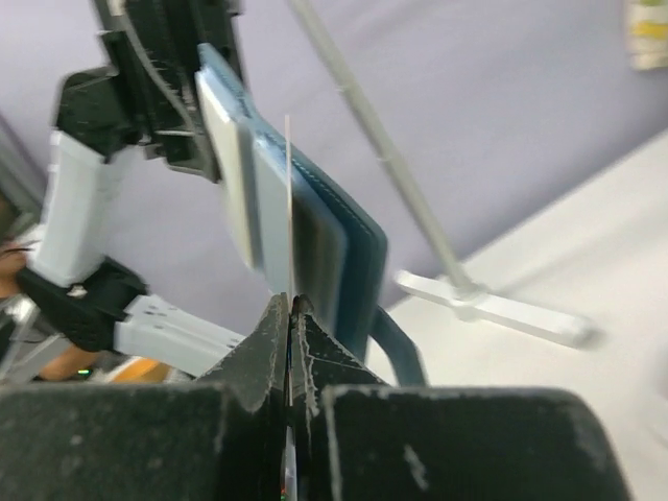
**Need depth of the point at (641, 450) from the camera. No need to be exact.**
Its depth is about 0.39 m.

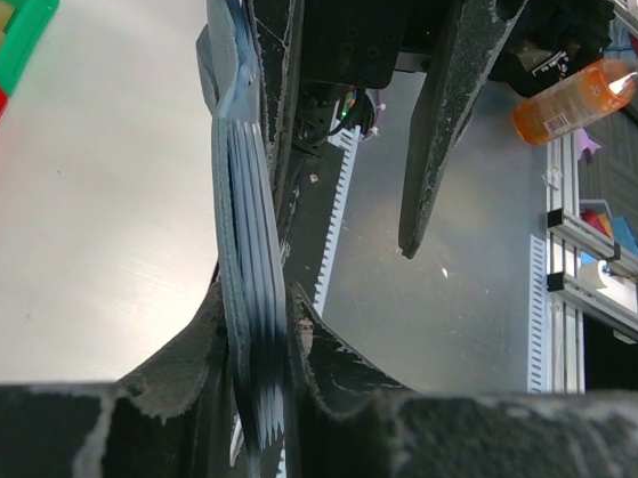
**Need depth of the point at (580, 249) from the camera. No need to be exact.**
Its depth is about 0.87 m.

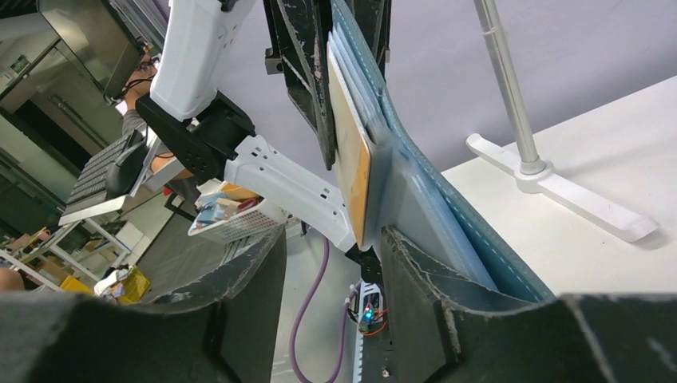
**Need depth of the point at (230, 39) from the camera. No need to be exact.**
Its depth is about 0.34 m.

